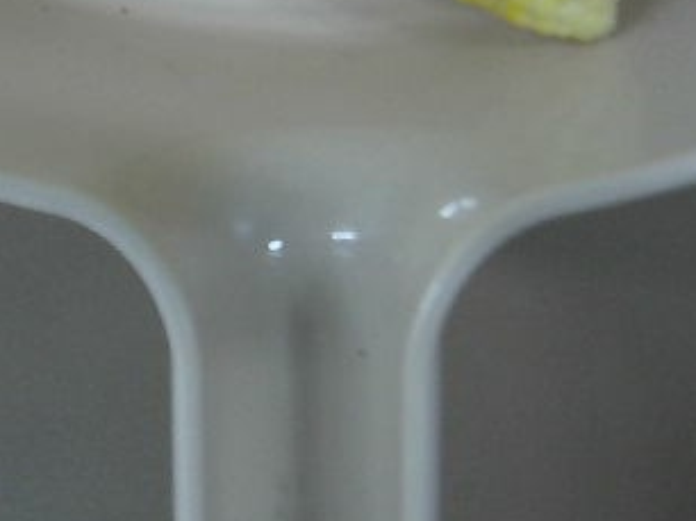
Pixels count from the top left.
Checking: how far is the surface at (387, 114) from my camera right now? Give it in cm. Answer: 14.9 cm
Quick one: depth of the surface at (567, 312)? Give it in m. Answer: 0.217 m
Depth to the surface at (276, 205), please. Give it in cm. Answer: 14.5 cm
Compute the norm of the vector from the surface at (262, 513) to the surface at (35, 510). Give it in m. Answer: 0.127 m
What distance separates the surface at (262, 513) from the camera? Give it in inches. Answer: 5.7 in
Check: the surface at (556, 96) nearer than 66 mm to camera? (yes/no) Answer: No
